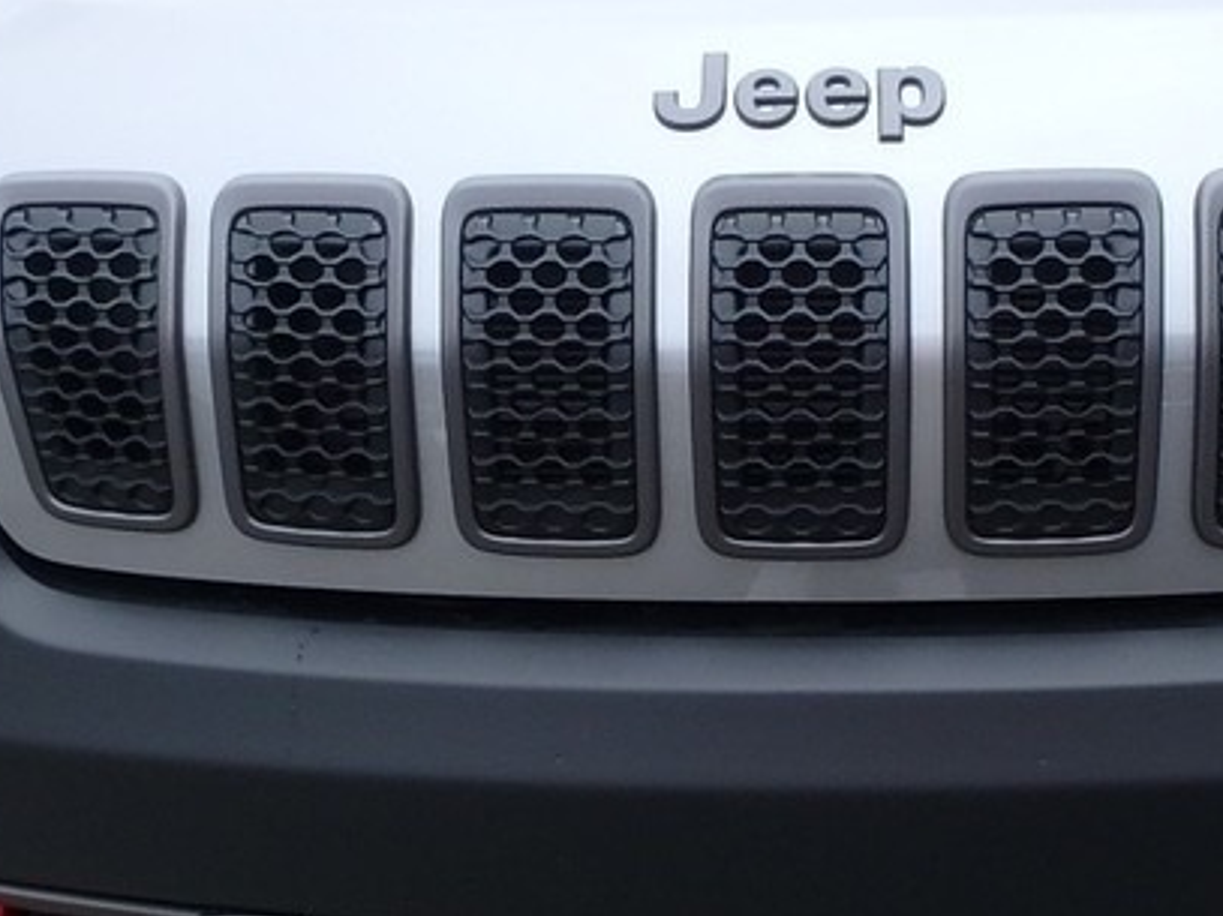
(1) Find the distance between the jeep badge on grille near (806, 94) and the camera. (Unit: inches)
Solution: 63.9 inches
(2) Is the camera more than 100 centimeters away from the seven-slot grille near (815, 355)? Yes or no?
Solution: yes
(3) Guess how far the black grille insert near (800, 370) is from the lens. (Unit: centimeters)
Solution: 157.0 centimeters
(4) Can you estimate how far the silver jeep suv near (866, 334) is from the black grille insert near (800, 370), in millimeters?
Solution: 47 millimeters
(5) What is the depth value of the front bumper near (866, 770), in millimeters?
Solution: 1577 millimeters
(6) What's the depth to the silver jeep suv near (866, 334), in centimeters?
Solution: 156.6 centimeters
